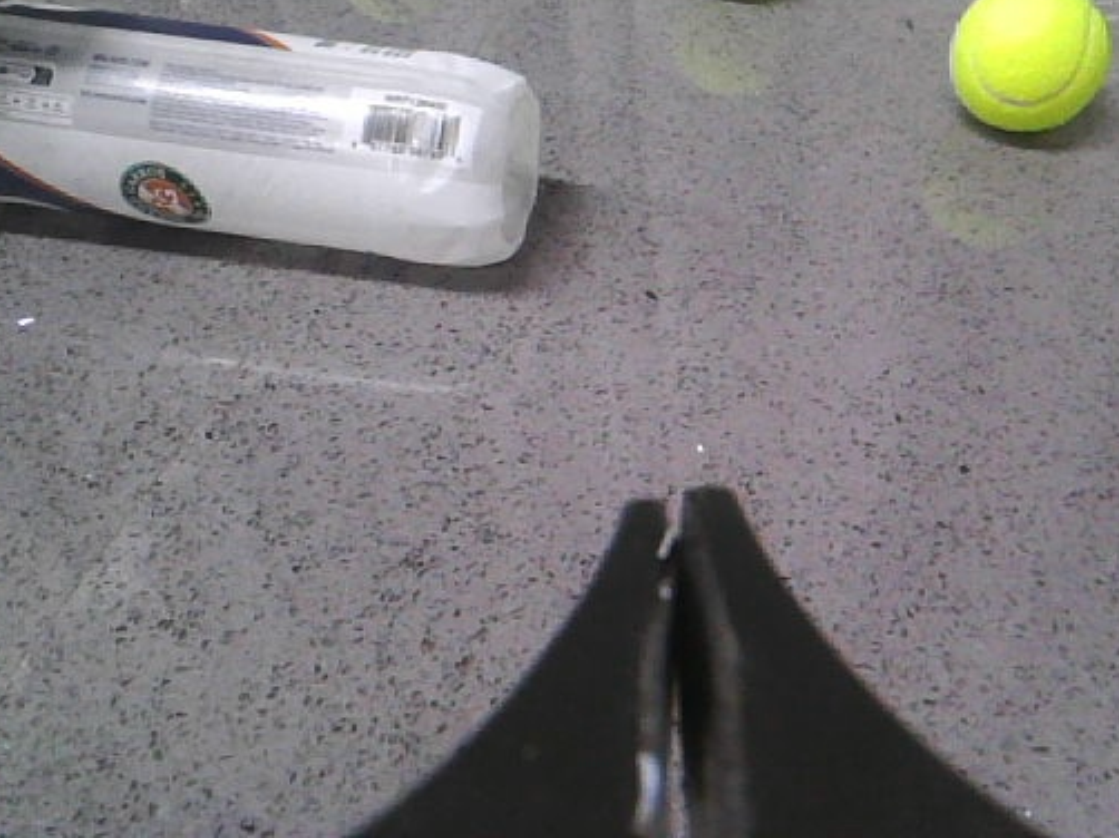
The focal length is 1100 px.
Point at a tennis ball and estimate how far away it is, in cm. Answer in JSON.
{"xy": [1028, 56], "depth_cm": 46.6}
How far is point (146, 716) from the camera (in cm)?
26.9
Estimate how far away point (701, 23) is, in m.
0.57
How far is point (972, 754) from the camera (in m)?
0.27
